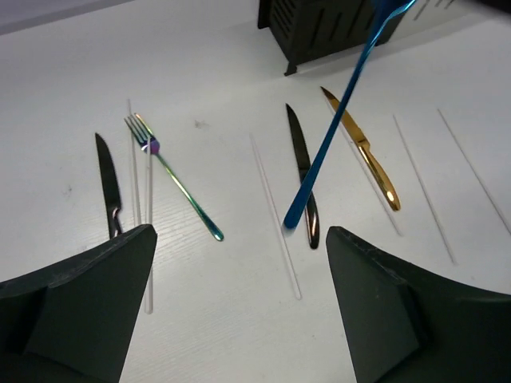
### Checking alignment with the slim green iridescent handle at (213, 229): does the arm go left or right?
left

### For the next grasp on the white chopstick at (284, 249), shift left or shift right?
right

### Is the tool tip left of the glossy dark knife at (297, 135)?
Yes

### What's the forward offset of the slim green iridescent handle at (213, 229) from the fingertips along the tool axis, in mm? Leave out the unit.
140

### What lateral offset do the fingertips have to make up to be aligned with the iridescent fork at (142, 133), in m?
left: 0.15

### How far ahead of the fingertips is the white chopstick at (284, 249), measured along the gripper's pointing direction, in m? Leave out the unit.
0.12

